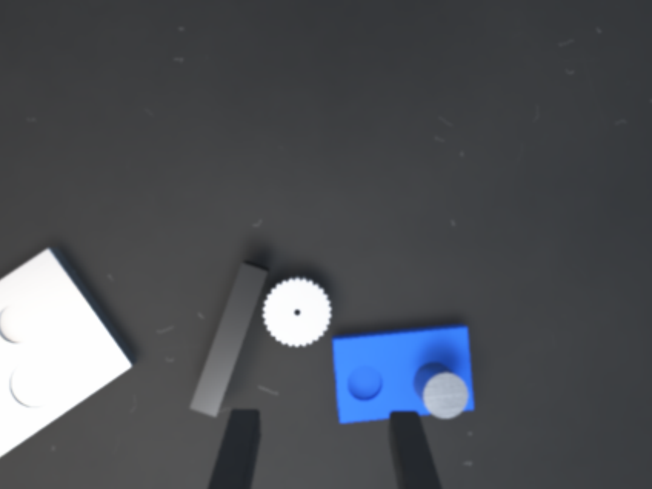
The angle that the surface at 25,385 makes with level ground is 0 deg.
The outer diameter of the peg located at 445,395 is 1.1 inches.
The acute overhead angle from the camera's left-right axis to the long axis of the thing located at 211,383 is 70 deg.
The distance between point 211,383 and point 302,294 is 3.0 inches.
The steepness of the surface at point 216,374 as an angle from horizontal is 0 deg.
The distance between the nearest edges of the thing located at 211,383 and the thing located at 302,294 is 0.2 inches.
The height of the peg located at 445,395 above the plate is 0.9 inches.
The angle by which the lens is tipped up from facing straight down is 5 deg.
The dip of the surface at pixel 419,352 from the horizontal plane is 0 deg.
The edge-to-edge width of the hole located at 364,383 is 0.9 inches.
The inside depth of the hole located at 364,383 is 0.2 inches.
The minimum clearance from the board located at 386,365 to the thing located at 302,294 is 0.3 inches.
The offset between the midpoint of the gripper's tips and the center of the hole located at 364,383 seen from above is 2.1 inches.
